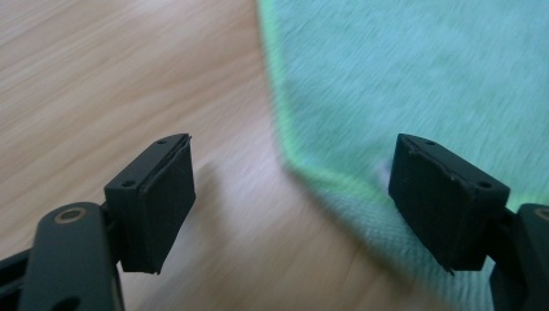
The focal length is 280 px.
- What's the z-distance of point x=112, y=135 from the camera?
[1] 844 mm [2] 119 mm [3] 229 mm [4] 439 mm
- [2]
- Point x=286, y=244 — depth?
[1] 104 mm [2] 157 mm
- [1]
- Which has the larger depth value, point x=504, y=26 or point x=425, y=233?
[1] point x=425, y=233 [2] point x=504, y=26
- [2]
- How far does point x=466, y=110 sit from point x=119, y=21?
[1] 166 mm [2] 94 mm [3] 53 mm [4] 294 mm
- [1]
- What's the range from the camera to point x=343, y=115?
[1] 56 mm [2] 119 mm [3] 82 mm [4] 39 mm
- [2]
